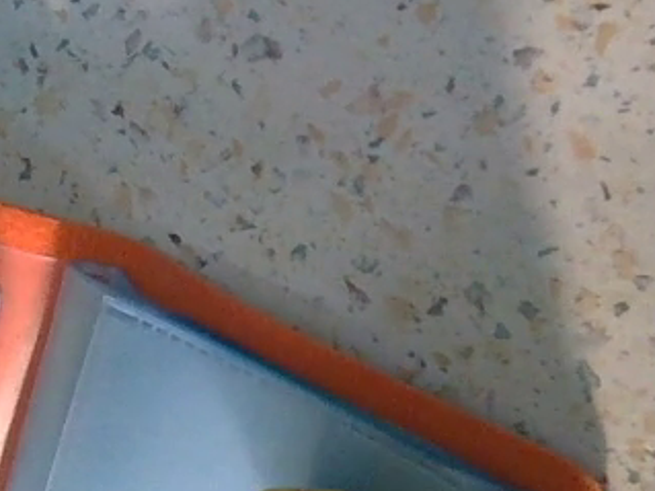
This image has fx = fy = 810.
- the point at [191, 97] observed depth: 4.3 inches.
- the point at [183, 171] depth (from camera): 4.3 inches.
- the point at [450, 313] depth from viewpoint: 3.8 inches.
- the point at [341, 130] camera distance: 3.9 inches.
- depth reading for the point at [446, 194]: 3.8 inches.
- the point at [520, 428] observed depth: 3.7 inches.
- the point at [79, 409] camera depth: 4.1 inches.
